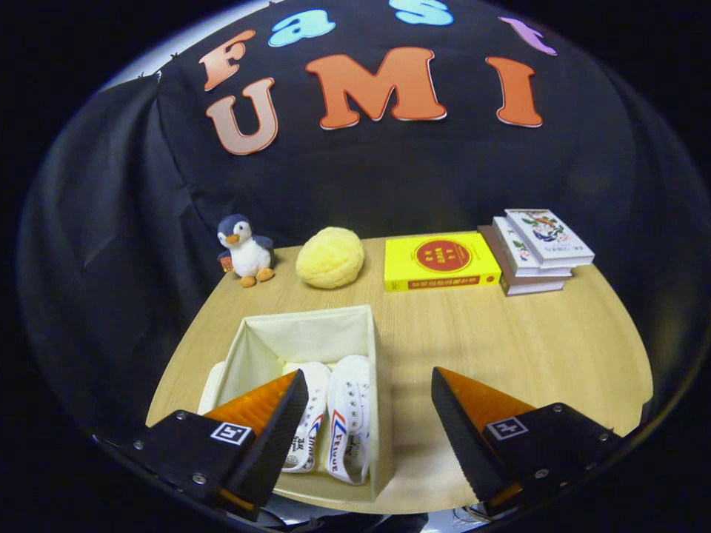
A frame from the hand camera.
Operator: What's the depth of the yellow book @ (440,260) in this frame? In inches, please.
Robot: Around 21.3 in.
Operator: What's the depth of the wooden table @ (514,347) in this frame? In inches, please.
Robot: Around 13.5 in.
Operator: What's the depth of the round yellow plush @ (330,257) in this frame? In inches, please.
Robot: Around 21.0 in.
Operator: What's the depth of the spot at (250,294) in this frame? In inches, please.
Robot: Around 26.0 in.
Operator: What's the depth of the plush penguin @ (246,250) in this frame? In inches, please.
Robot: Around 24.9 in.
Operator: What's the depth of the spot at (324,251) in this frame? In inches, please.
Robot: Around 21.2 in.
